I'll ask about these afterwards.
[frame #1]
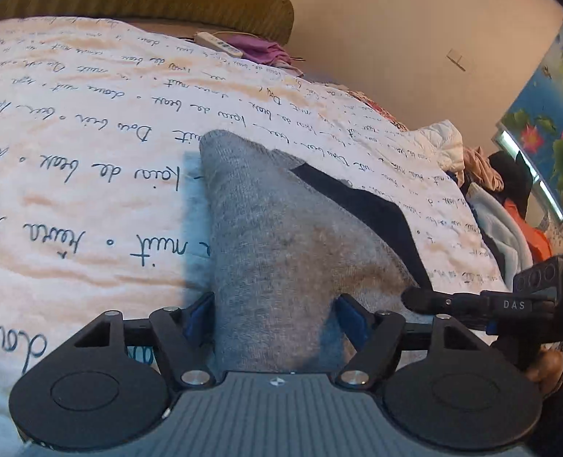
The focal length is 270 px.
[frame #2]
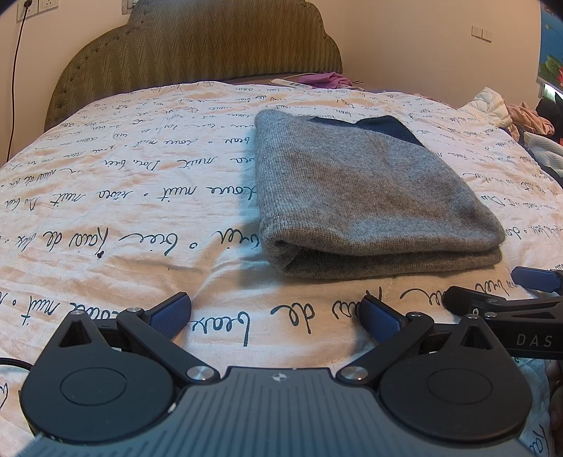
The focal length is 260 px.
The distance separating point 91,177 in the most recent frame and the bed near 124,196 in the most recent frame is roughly 3.3 inches.
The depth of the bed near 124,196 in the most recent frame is 8.3 inches.
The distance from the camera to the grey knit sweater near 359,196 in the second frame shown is 7.2 inches.
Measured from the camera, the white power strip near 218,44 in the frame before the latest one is 27.0 inches away.
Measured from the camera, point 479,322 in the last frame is 2.9 inches away.
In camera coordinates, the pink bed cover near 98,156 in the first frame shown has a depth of 6.5 inches.
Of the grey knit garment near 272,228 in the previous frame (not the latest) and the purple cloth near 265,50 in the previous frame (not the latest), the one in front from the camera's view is the grey knit garment.
